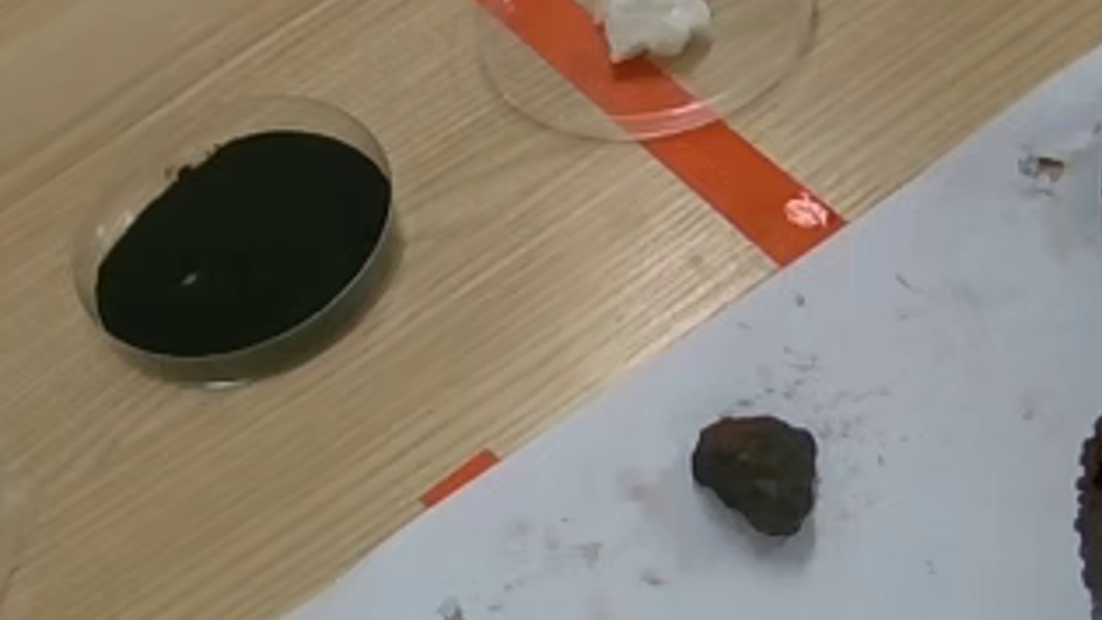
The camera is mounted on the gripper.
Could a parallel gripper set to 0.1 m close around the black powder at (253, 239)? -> yes
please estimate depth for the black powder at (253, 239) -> about 0.366 m
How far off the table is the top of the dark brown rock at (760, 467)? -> about 0.017 m
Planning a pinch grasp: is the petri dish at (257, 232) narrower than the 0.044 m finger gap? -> no
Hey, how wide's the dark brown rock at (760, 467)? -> about 0.023 m
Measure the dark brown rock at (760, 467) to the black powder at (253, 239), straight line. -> about 0.153 m
